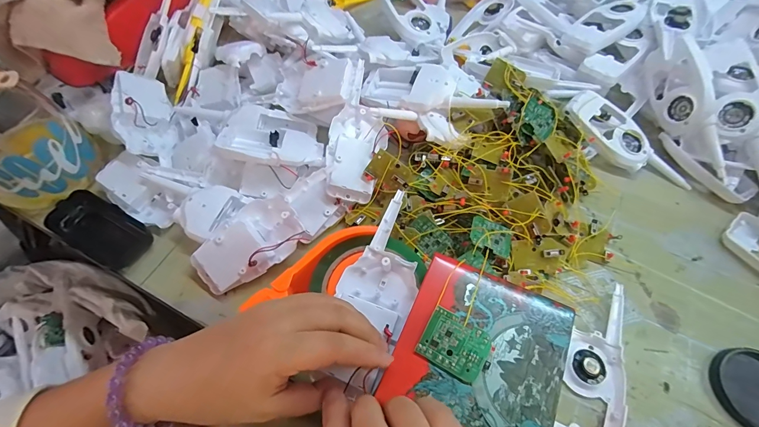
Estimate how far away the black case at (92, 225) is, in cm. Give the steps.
Endpoints: (57, 202), (139, 258)
Actual size: about 10.4 cm
Apparent size = sqrt((139 - 57)^2 + (258 - 202)^2) = 99 px
Focal length: about 350 px
Depth = focal length * actual size / apparent size = 350 * 10.4 / 99 = 36.8 cm
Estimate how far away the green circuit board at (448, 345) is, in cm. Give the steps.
Endpoints: (425, 328), (485, 363)
Actual size: about 4.6 cm
Apparent size = sqrt((485 - 425)^2 + (363 - 328)^2) = 69 px
Depth = focal length * actual size / apparent size = 350 * 4.6 / 69 = 23.3 cm
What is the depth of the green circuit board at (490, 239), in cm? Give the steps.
Endpoints: (471, 226), (511, 245)
Actual size: about 4.3 cm
Apparent size = sqrt((511 - 471)^2 + (245 - 226)^2) = 44 px
Depth = focal length * actual size / apparent size = 350 * 4.3 / 44 = 34.2 cm
